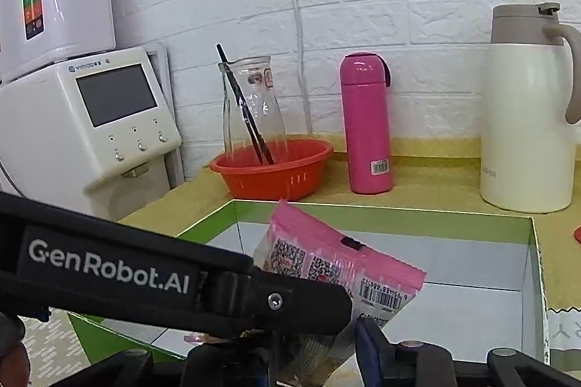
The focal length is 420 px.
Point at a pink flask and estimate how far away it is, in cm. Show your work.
Pixel: (363, 71)
Edges: (364, 52), (368, 193)
Size in the image = √((368 - 364)² + (193 - 52)²) = 141 px
True size ≈ 20.4 cm
Depth = focal length × true size / size in the image = 420 × 20.4 / 141 = 60.8 cm
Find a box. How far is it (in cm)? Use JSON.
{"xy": [480, 298], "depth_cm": 33.1}
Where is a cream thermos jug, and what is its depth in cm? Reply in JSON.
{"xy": [537, 81], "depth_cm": 43.7}
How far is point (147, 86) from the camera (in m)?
0.751
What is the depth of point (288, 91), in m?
0.708
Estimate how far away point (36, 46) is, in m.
0.622
